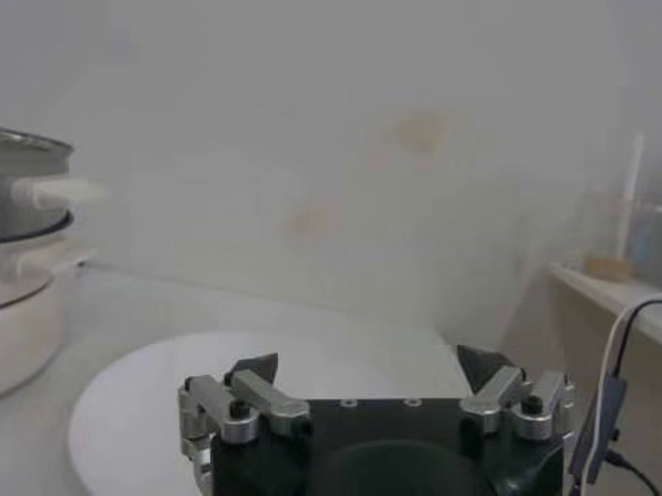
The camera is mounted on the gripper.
<question>What is the depth value of the spot at (316, 291)?</question>
<answer>Approximately 30.8 in.</answer>
<question>Give the depth of the spot at (607, 120) relative to the camera.</question>
<answer>It's 27.5 in away.</answer>
<question>Can you tell me which is farther away, the spot at (22, 348) or the spot at (542, 221)?</question>
<answer>The spot at (542, 221) is more distant.</answer>
<question>Depth estimate for the spot at (212, 209), please.</question>
<answer>29.7 in, roughly.</answer>
<question>how about the spot at (143, 364), is it farther than 40 in from the camera</question>
<answer>no</answer>
<question>Please tell me the depth of the spot at (526, 318) as seen from the camera.</question>
<answer>30.8 in, roughly.</answer>
<question>The spot at (607, 120) from the spot at (526, 318), distance?</question>
<answer>It's about 14.0 in.</answer>
